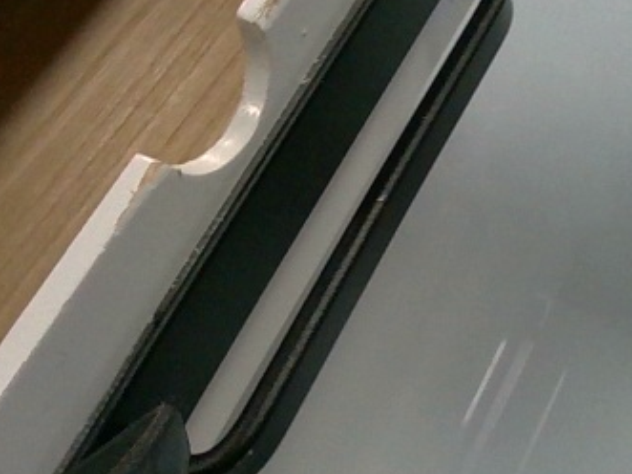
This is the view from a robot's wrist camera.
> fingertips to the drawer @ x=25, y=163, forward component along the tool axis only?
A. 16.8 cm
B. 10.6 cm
A.
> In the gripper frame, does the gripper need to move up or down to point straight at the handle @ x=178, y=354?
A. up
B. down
B.
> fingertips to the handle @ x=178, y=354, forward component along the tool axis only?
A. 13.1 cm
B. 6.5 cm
B.
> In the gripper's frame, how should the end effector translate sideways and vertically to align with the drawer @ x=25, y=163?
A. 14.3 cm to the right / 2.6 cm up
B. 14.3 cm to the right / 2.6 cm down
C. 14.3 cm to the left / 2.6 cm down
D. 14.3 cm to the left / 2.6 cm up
C.
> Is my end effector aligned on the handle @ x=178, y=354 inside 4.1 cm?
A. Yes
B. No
B.
